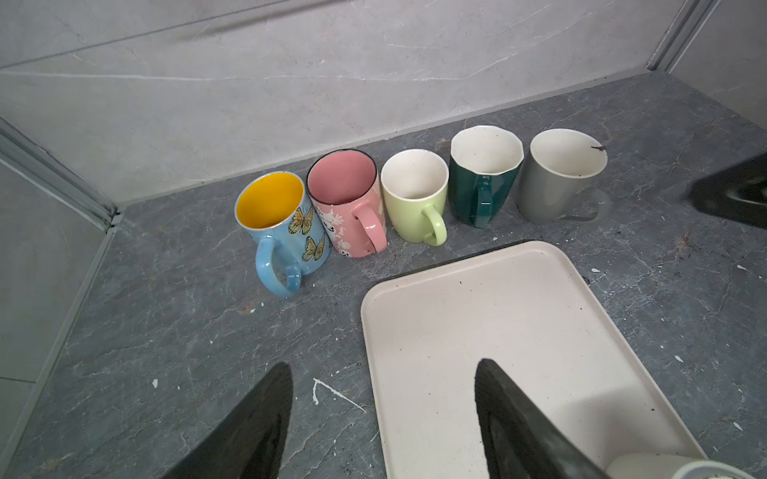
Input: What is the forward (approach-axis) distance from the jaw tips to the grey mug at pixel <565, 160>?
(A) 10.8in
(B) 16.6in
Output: (A) 10.8in
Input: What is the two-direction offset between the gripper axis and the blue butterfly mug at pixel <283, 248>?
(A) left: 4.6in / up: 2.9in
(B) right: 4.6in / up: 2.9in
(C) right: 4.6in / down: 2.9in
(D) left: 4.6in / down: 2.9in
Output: (D) left: 4.6in / down: 2.9in
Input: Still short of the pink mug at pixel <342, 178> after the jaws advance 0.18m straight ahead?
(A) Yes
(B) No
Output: (A) Yes
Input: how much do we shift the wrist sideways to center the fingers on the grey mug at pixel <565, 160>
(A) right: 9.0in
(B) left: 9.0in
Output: (A) right: 9.0in
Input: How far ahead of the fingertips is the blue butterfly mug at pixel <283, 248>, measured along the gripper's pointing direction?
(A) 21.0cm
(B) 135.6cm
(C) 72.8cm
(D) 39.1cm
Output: (A) 21.0cm
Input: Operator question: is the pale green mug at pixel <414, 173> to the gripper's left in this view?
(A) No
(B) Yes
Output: (A) No
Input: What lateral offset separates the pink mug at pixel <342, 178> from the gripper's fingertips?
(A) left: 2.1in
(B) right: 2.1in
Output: (A) left: 2.1in
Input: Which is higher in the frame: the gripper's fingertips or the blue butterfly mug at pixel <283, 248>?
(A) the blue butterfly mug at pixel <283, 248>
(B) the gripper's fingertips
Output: (A) the blue butterfly mug at pixel <283, 248>
